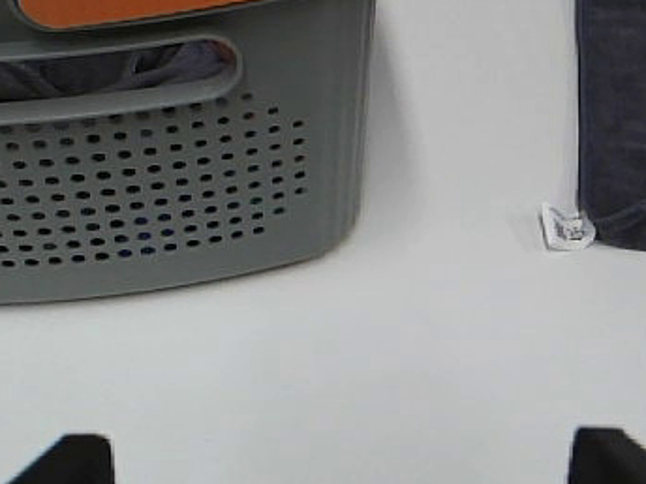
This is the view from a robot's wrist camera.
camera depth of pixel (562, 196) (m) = 0.494
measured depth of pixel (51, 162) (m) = 0.375
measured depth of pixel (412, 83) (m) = 0.559
